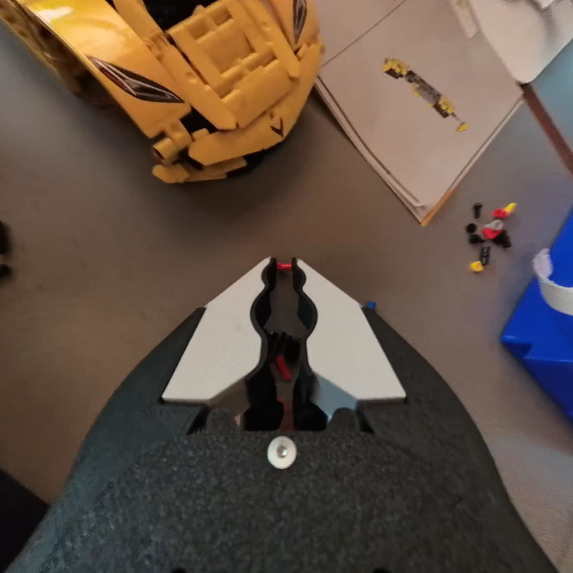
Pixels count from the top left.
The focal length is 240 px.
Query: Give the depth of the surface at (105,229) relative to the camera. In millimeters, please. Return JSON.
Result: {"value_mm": 129}
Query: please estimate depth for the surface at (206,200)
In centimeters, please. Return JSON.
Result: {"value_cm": 14.6}
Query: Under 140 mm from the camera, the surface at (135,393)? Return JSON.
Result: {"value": true}
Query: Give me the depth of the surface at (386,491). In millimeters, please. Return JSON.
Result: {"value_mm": 44}
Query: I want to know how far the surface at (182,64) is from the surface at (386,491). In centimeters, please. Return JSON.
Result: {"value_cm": 16.4}
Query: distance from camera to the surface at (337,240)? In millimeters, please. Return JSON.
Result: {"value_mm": 169}
